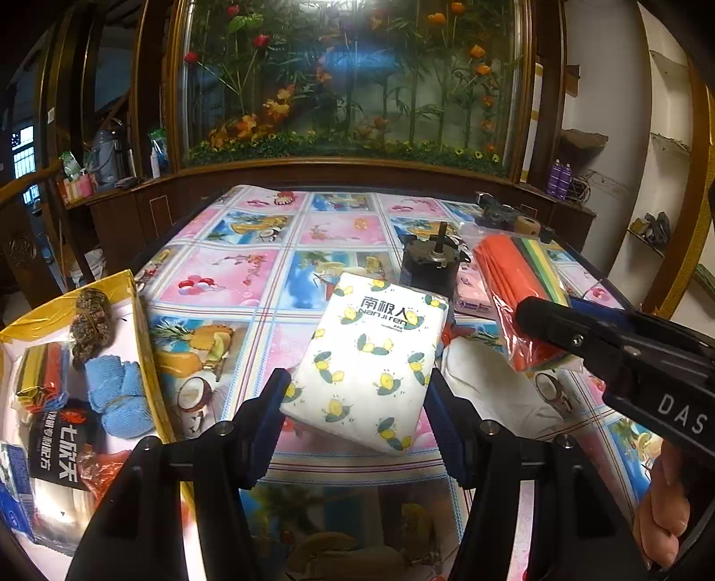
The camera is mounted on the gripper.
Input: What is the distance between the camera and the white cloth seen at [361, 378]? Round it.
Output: 0.10 metres
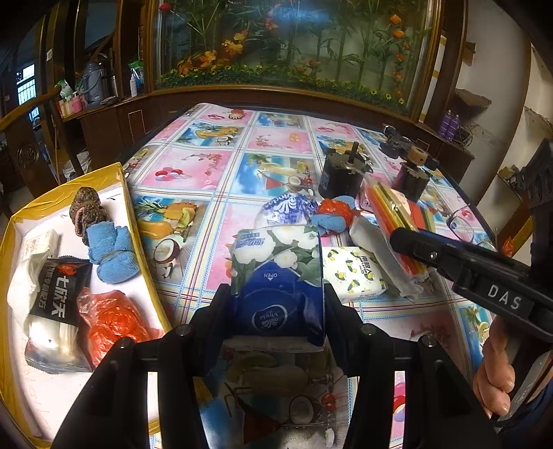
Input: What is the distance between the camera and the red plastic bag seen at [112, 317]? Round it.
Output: 0.11 metres
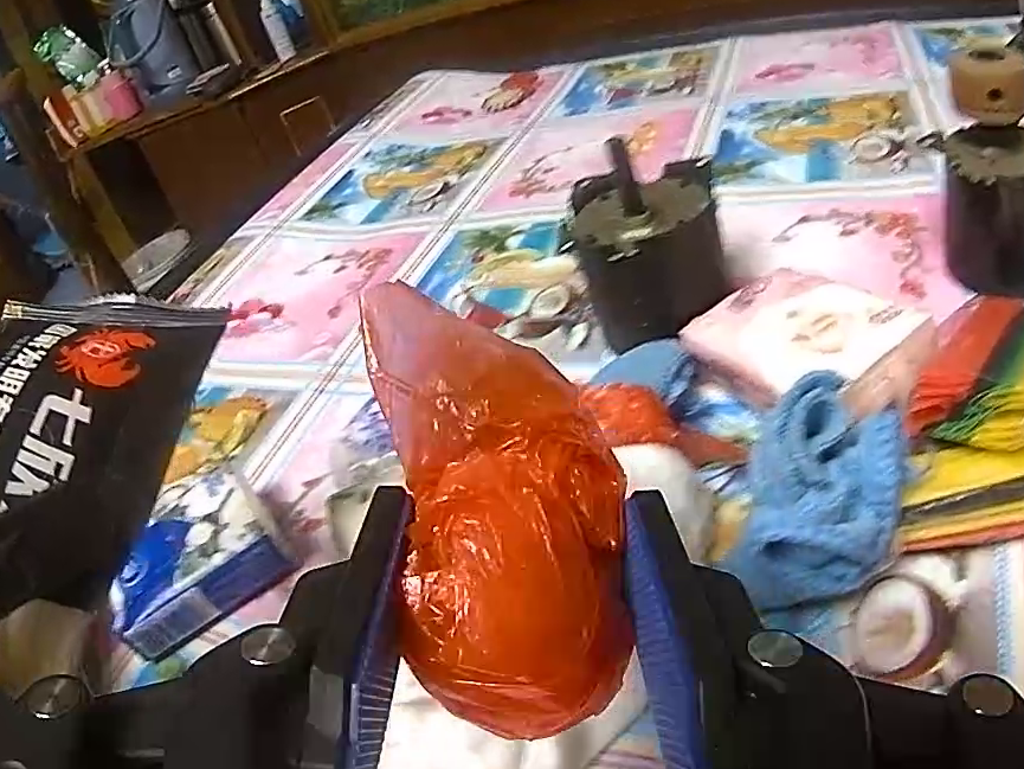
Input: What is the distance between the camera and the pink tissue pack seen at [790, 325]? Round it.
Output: 0.24 metres
